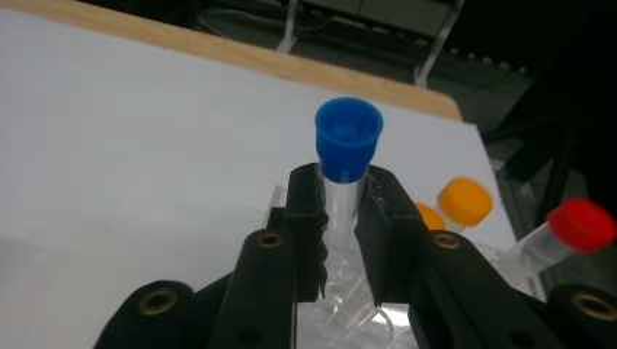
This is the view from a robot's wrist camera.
Compute the depth of the blue-capped tube at (348, 149) in camera coordinates.
Answer:
About 2.5 inches.
Which of the spot at pixel (246, 50) and the spot at pixel (411, 169) is the camera farther from?
Answer:
The spot at pixel (246, 50).
How far from the orange-capped tube at (463, 202) is the spot at pixel (133, 147)?
Answer:
About 10.4 inches.
Estimate depth: the spot at pixel (133, 147).
Answer:
About 10.9 inches.
Checking: how far is the red-capped tube at (574, 230) from my camera right now?
Answer:
About 5.2 inches.
Which one's further back, the spot at pixel (486, 42) or the orange-capped tube at (463, 202)?
Answer:
The spot at pixel (486, 42).
From the camera's viewpoint, is the spot at pixel (277, 163) closer in than the spot at pixel (136, 277)?
Answer:
No.
